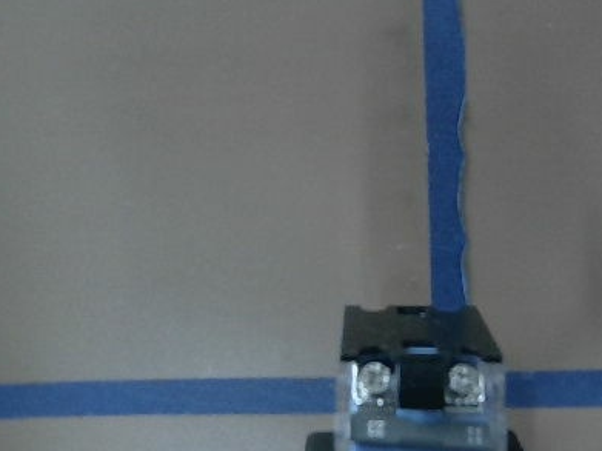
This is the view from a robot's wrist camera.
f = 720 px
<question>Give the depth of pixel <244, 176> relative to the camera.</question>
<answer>0.184 metres.</answer>
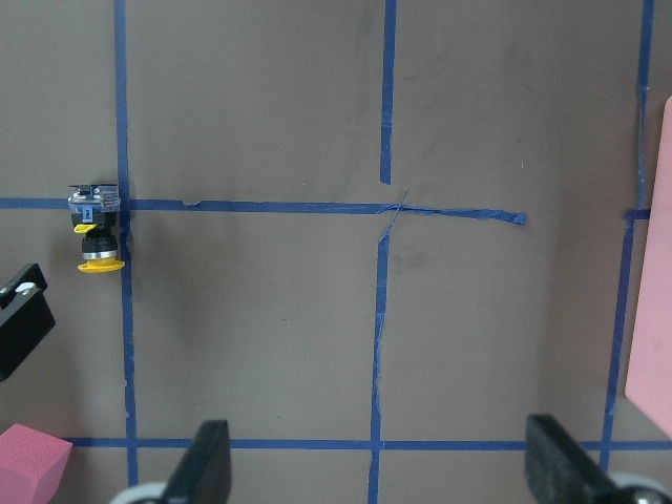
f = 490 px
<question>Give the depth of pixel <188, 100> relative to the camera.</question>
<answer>0.443 metres.</answer>
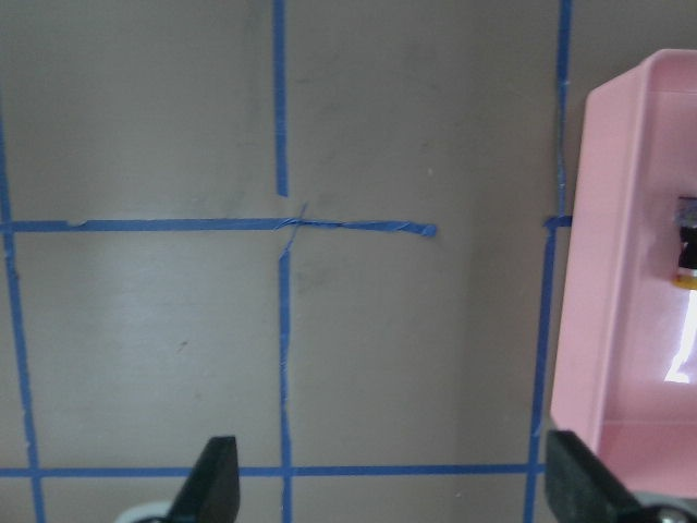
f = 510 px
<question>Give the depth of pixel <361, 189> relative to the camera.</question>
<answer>0.439 metres.</answer>
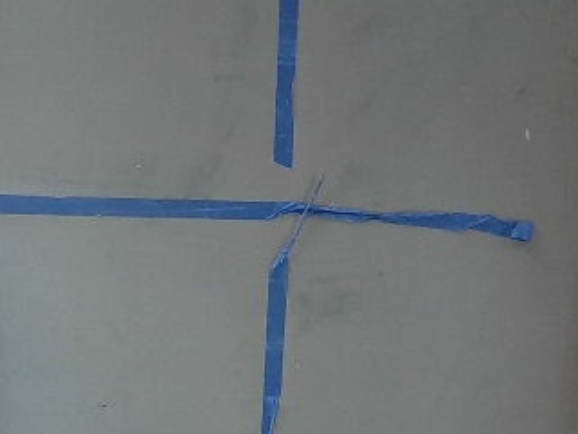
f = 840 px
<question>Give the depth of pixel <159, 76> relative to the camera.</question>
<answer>0.435 metres.</answer>
